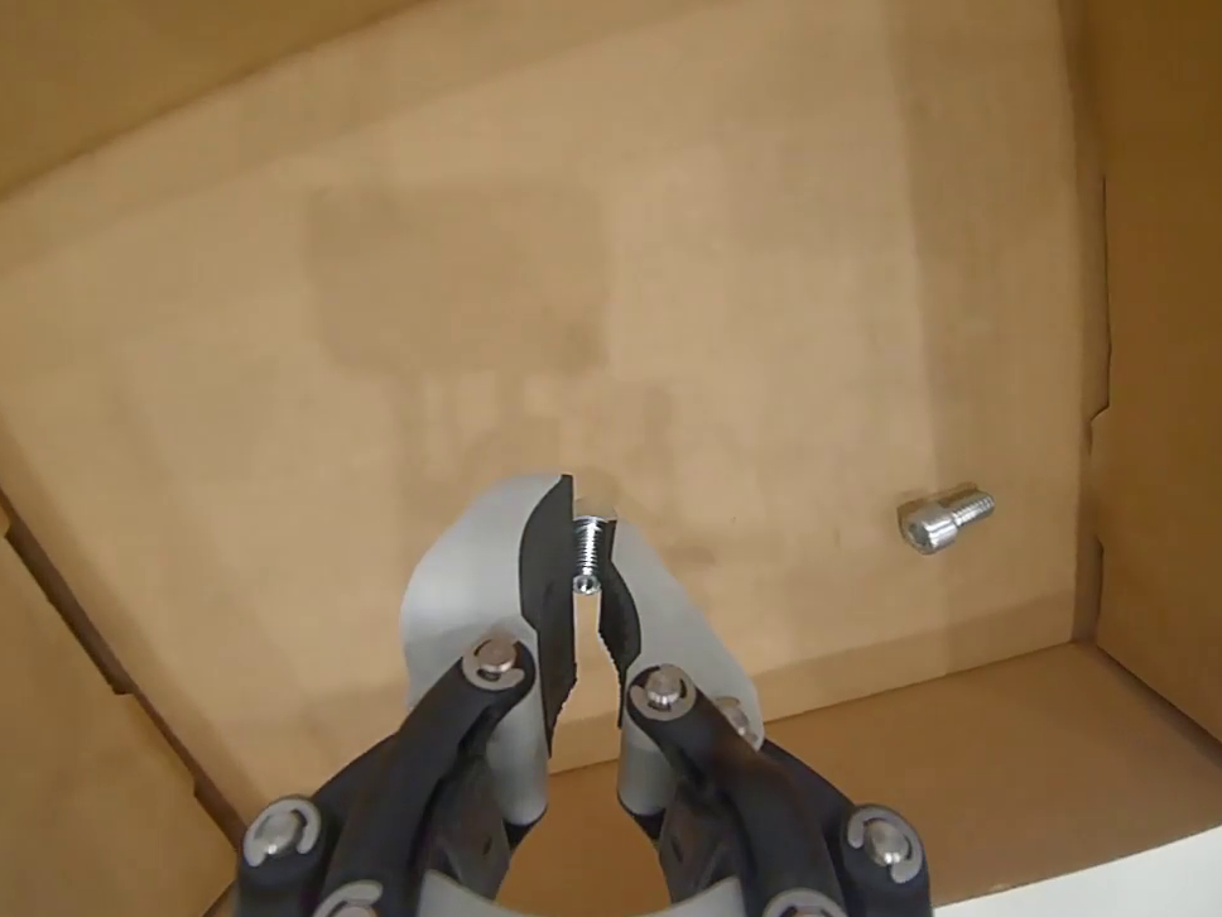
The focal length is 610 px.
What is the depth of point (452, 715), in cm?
8.7
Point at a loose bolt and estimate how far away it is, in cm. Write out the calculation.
Pixel: (943, 518)
Edges: (900, 532), (994, 507)
Size in the image = sqrt((994 - 900)^2 + (532 - 507)^2) = 97 px
Actual size: about 2.4 cm
Distance = focal length * actual size / size in the image = 610 * 2.4 / 97 = 15.1 cm
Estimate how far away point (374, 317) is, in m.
0.144
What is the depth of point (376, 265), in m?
0.140
